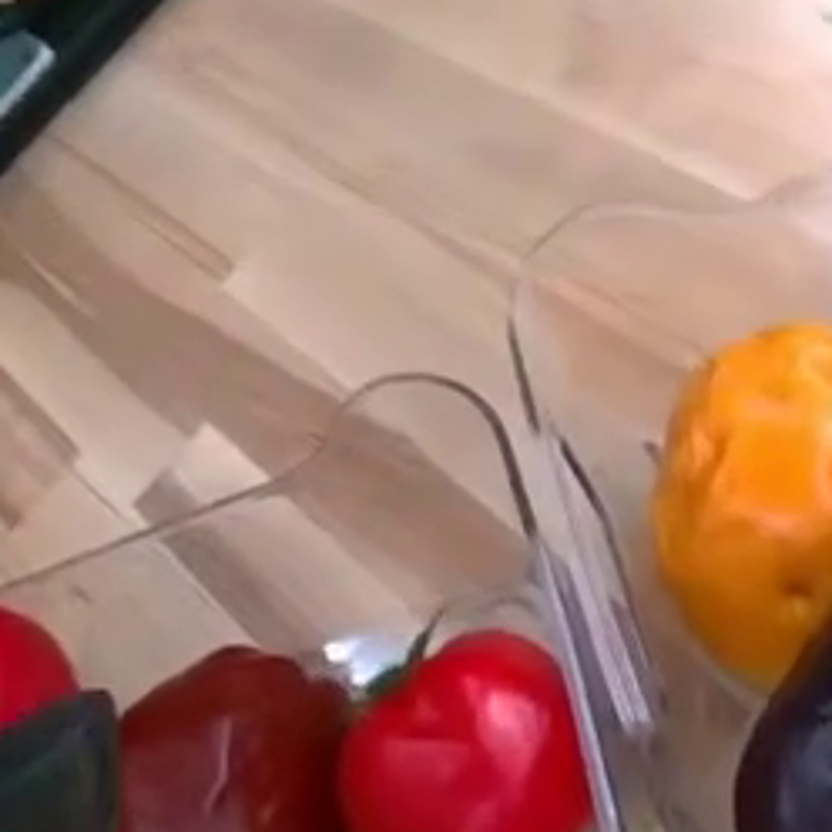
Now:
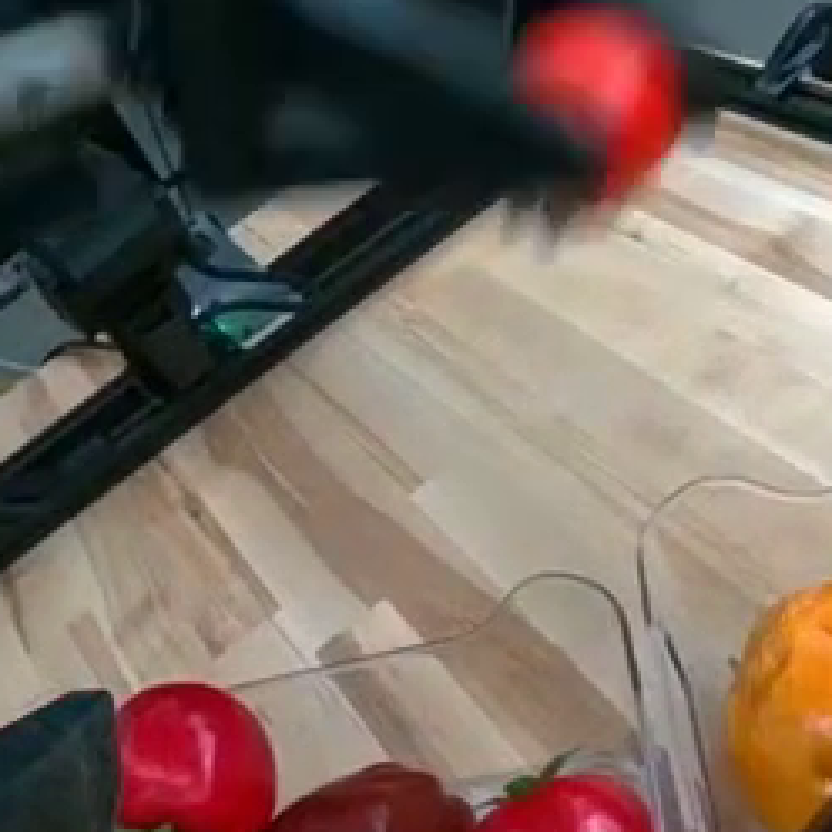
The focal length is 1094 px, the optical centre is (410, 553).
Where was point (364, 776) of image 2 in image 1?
[199, 674]
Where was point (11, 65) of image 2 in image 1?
out of view
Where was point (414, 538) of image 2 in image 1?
[233, 340]
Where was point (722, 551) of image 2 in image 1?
[619, 302]
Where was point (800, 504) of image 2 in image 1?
[709, 226]
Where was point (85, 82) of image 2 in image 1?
out of view
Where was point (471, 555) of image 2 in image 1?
[306, 351]
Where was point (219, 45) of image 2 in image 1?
out of view
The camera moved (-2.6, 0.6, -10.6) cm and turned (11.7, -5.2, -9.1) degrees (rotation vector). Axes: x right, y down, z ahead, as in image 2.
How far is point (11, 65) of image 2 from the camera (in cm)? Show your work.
In image 1: out of view, so can't triangulate
Depth by eye ≈ 17.7 cm
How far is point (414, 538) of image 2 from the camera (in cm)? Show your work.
In image 1: (233, 340)
Lens distortion: small
With the camera's turn undone = (233, 340) rotated by (-11.7, 5.2, 9.1) degrees = (353, 550)
Parallax in x = 353 - 414 = -61 px
Pixels from centre = 353 - 410 = -57 px
Depth = (focal length × move right - pixels from centre × move ahead) / parallax = (1094 × (-2.6) - (-57) × (-10.6)) / (-61) = (-2844.4 - 604.2) / (-61) = -3448.6 / (-61) = 56.5 cm
